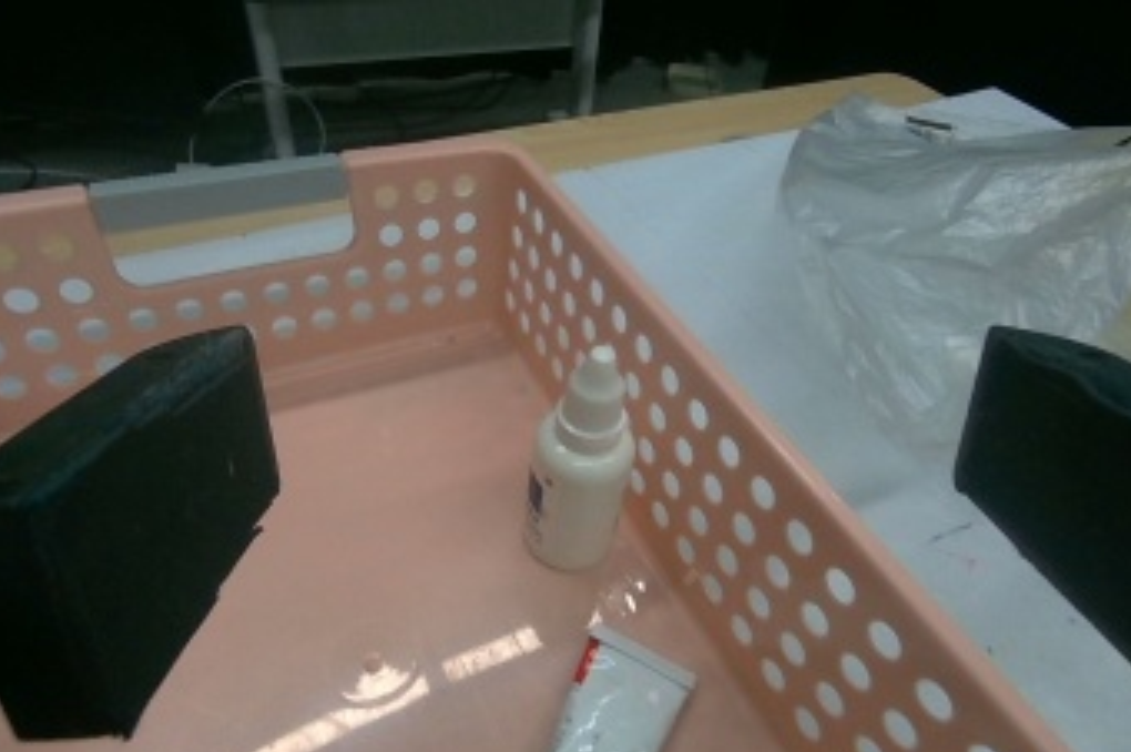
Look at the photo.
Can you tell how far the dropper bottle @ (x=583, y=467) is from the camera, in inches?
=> Estimated at 8.2 inches.
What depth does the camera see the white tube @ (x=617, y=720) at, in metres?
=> Depth: 0.199 metres.
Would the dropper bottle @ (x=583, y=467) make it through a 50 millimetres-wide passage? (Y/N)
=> Y.
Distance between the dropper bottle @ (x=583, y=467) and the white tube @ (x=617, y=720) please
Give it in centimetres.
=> Just about 7.0 centimetres.
